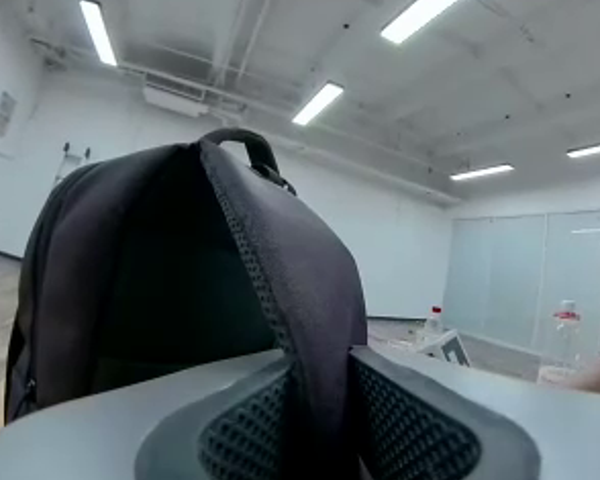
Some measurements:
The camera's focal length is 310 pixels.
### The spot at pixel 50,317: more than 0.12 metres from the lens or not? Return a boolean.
True

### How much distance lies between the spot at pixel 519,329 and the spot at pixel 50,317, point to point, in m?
6.05

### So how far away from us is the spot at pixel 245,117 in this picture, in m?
4.52

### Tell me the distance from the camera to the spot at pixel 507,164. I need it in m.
4.19

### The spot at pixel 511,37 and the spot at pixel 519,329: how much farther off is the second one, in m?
2.02

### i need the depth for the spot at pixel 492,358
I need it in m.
4.24

